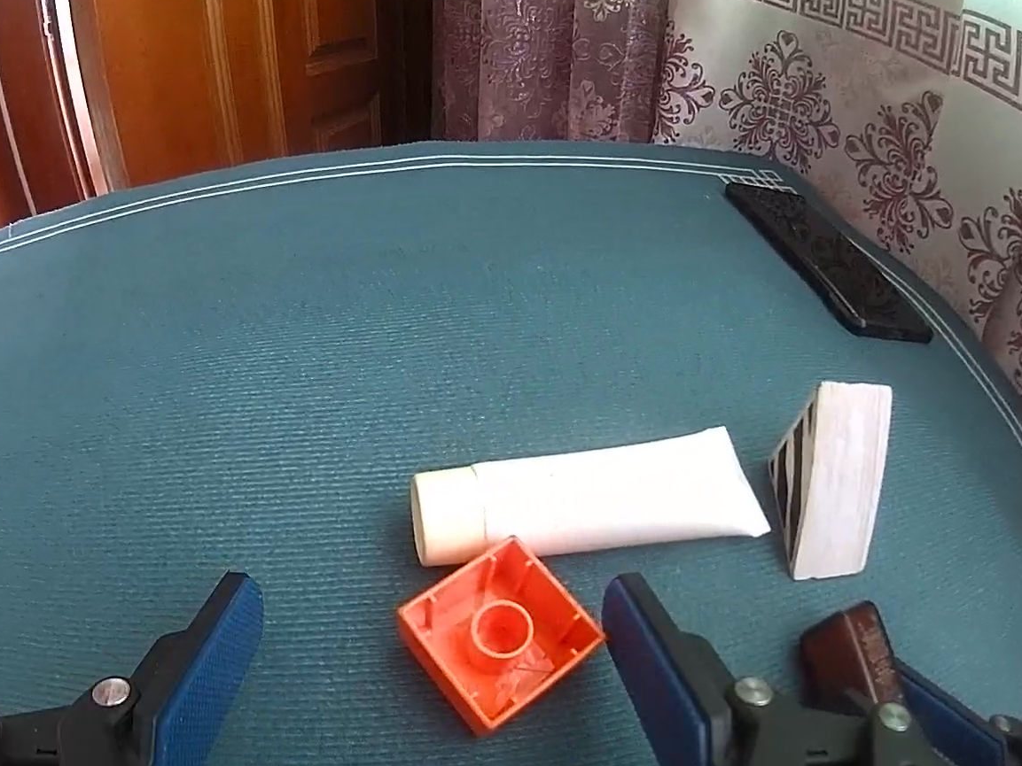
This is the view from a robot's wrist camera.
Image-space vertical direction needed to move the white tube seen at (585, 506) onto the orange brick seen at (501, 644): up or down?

down

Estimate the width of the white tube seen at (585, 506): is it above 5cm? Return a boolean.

false

